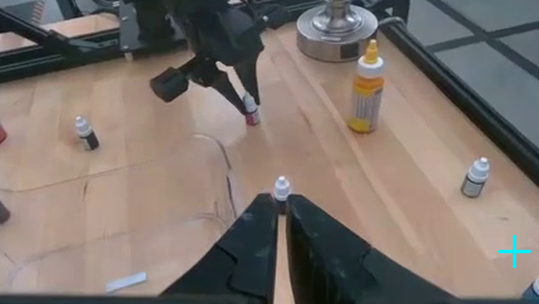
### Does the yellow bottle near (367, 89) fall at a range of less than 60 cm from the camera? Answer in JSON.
{"answer": true}

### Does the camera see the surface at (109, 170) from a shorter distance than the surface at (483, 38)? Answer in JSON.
{"answer": true}

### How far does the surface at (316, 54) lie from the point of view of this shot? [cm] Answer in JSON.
{"answer_cm": 63.1}

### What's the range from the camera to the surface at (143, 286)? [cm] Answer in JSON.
{"answer_cm": 37.3}

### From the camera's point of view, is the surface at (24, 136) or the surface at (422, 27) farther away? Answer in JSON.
{"answer": "surface at (422, 27)"}

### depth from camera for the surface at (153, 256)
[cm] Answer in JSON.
{"answer_cm": 39.6}

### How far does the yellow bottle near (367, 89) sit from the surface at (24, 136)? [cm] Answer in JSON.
{"answer_cm": 46.2}

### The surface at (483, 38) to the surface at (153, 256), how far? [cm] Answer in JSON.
{"answer_cm": 248.0}

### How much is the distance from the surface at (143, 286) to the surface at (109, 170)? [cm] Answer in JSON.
{"answer_cm": 17.2}

